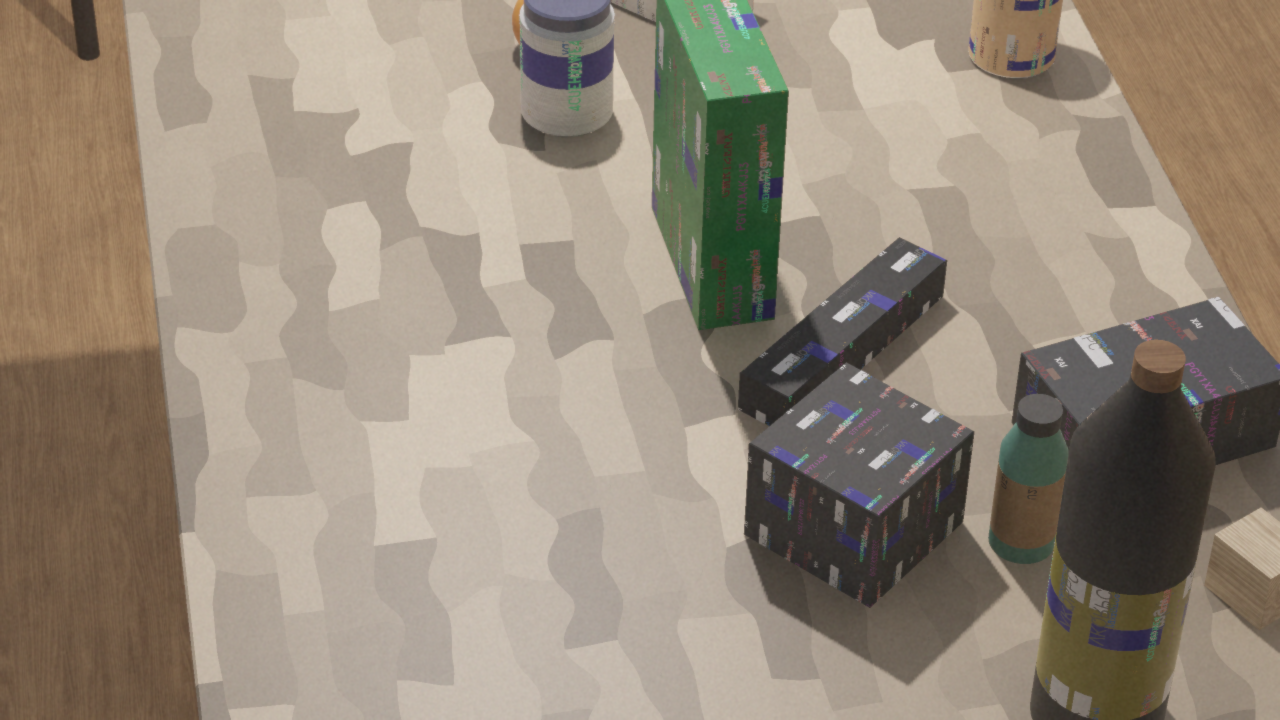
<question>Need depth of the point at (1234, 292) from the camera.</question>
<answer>3.35 meters</answer>
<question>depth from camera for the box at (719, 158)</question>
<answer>2.09 meters</answer>
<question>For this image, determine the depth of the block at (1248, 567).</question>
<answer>1.95 meters</answer>
